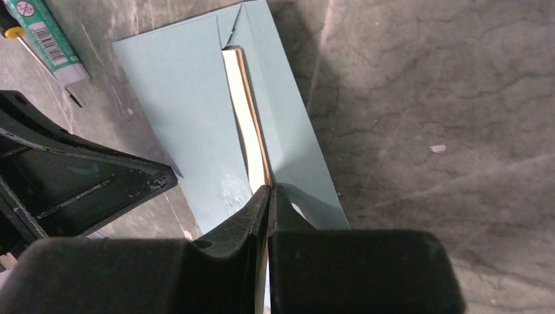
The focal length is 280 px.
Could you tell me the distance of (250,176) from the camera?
6.07 inches

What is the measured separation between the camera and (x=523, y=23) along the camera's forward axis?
0.219 ft

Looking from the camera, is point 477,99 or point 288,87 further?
point 288,87

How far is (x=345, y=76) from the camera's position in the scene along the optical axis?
0.325ft

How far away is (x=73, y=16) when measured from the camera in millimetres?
186

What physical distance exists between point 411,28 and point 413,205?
64 mm

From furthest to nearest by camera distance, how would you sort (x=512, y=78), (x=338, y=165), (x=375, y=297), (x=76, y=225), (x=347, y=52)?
(x=76, y=225) > (x=338, y=165) > (x=347, y=52) > (x=512, y=78) > (x=375, y=297)

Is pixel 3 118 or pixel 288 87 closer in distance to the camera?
pixel 288 87

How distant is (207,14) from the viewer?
118mm

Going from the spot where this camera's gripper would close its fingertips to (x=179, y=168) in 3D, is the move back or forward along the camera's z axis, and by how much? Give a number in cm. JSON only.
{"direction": "forward", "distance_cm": 5.4}

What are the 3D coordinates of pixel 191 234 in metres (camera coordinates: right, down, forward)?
(-0.085, 0.073, 0.264)

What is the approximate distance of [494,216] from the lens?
0.093 meters

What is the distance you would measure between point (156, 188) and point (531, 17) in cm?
20.3

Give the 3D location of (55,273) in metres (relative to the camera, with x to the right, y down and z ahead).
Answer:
(-0.025, 0.013, 0.031)

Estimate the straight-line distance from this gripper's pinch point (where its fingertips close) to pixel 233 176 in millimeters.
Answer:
28

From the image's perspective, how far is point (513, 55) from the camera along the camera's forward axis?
0.231 ft

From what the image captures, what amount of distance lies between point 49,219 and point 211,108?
125 millimetres

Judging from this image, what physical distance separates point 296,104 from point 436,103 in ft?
0.164

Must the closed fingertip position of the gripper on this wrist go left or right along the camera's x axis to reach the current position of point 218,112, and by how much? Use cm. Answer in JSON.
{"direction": "left", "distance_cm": 2.7}

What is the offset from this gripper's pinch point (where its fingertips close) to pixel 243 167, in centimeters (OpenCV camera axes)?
(-1.5, -1.2, 0.6)

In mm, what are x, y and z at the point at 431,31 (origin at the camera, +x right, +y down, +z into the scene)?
(41, -34, 78)

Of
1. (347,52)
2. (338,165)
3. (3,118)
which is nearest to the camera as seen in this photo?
(347,52)

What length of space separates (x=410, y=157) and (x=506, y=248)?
0.147 feet

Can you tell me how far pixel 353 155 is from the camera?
11.4 centimetres

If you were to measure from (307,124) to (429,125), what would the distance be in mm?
45

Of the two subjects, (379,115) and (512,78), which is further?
(379,115)

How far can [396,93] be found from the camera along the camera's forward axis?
3.62 inches
